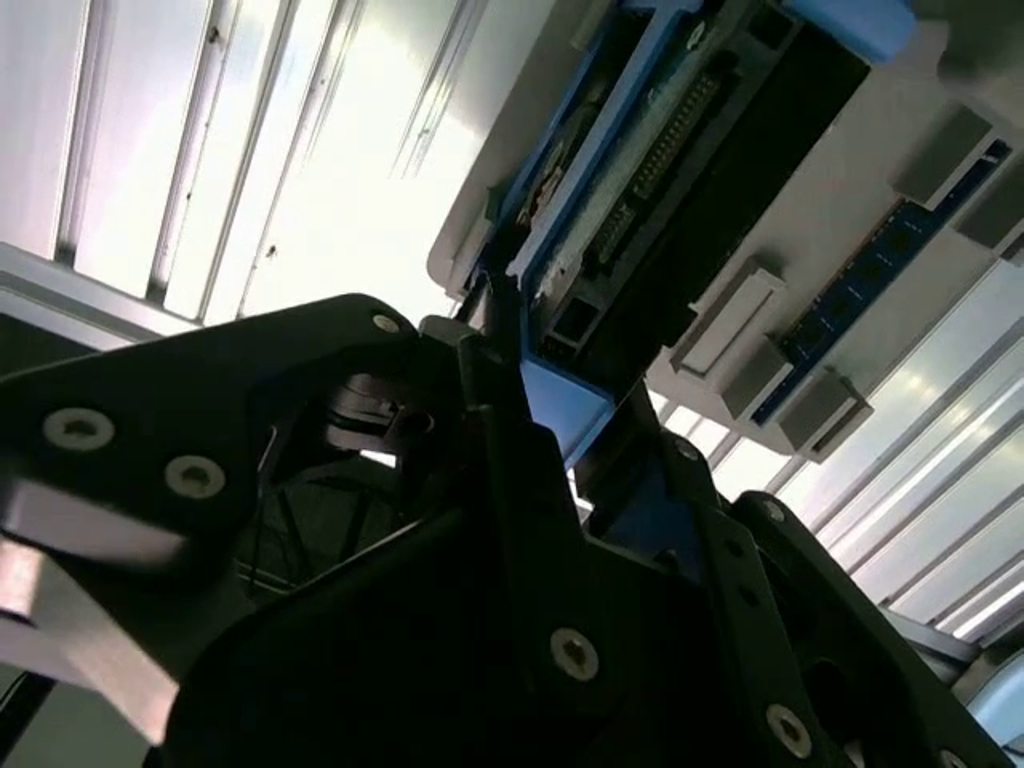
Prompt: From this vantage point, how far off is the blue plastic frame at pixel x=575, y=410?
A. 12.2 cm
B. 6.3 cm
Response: A. 12.2 cm

